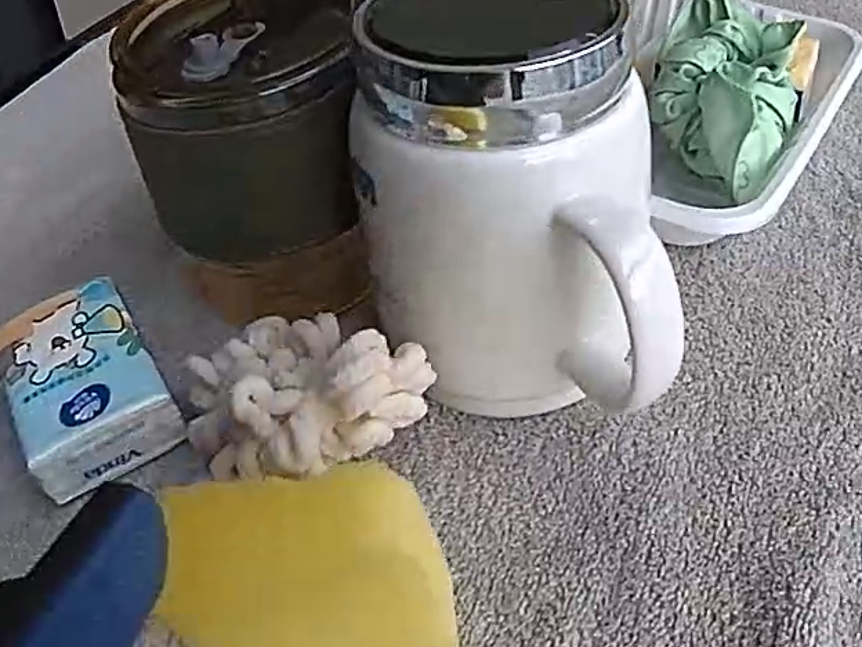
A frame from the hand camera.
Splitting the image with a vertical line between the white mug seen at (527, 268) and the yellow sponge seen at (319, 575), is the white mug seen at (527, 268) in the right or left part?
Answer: Right
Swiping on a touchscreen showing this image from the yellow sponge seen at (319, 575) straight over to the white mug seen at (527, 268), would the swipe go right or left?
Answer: Right
